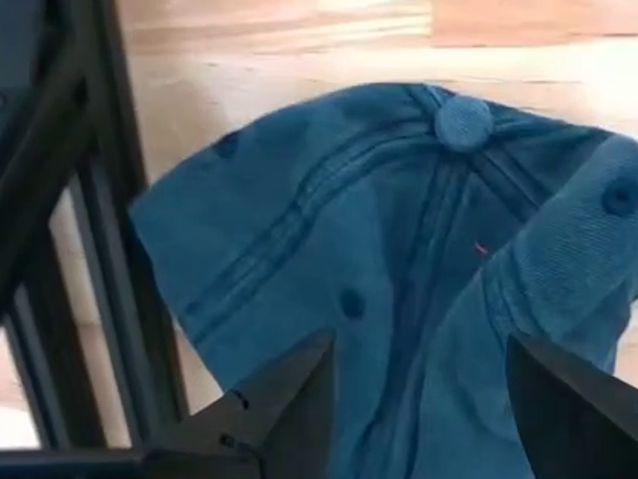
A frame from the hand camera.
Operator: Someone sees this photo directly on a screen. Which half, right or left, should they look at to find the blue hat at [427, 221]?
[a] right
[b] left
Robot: a
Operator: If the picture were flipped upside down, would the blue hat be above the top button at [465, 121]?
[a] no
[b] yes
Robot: b
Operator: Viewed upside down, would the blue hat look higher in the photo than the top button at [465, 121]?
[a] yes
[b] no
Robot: a
